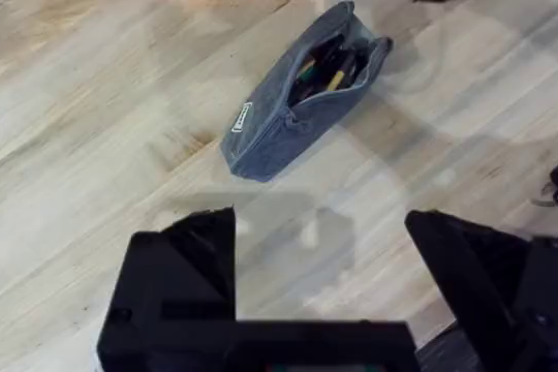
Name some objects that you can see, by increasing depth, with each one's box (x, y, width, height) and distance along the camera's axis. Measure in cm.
1. gray pencil case: [221, 2, 172, 180]; 38.9 cm
2. pen: [327, 49, 28, 42]; 44.8 cm

